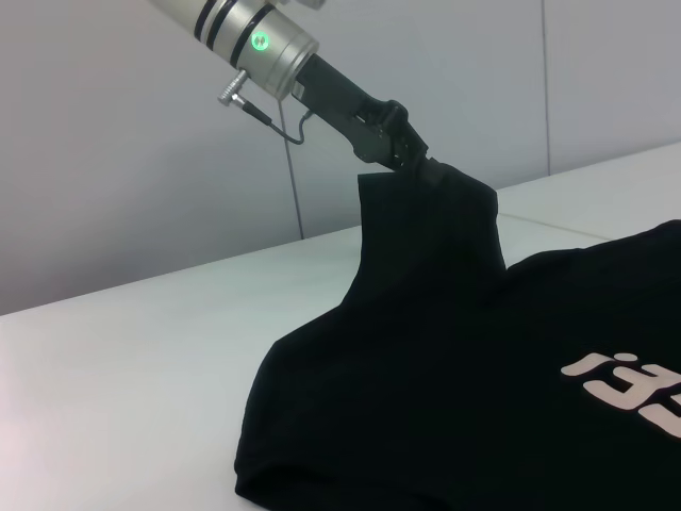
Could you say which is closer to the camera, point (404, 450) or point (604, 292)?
point (404, 450)

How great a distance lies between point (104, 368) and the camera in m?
0.52

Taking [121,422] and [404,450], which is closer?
[404,450]

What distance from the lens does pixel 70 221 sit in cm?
77.2

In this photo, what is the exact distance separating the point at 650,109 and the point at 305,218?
22.95 inches

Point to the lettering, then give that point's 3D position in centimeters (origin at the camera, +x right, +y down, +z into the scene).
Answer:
(625, 398), at (15.5, 7.9, 36.3)

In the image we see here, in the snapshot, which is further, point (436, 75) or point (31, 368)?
point (436, 75)

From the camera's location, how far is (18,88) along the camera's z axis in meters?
0.72

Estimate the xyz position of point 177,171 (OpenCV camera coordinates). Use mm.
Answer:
(-211, -106, 804)

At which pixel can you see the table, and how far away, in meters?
[128, 373], 0.504 meters

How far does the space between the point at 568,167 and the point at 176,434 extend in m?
0.80

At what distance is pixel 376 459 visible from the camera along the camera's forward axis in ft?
1.11

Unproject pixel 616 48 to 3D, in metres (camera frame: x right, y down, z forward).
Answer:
(0.405, -0.313, 0.977)

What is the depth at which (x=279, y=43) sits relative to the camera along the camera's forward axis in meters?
0.56

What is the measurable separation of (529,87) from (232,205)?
46.7cm

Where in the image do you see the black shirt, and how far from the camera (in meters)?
[426,362], 0.435 meters

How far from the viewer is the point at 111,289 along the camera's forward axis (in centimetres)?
73.5

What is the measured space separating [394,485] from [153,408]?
0.20 metres

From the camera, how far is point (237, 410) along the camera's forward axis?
1.393 feet

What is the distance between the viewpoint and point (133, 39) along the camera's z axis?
748 mm
